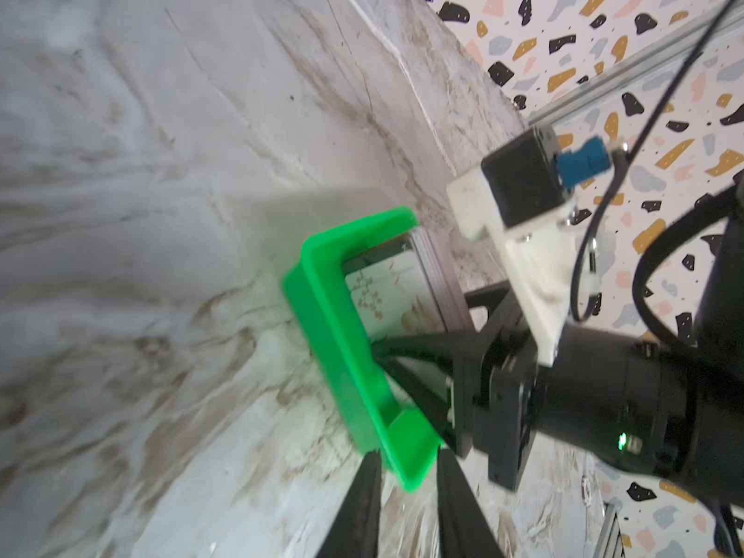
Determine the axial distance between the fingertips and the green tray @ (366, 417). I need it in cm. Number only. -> 6.0
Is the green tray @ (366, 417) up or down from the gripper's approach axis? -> down
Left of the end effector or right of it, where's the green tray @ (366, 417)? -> left
